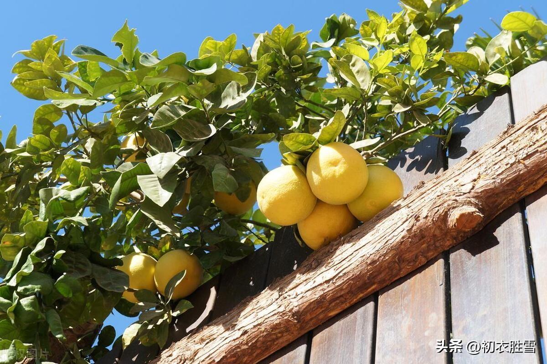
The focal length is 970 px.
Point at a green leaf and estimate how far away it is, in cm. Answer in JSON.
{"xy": [69, 98], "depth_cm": 180.9}
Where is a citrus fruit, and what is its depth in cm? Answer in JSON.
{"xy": [337, 173], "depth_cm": 158.3}
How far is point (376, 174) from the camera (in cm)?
166.1
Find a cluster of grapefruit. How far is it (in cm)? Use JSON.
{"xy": [327, 193], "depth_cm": 160.3}
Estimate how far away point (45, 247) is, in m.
1.715
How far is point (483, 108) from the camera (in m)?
1.756
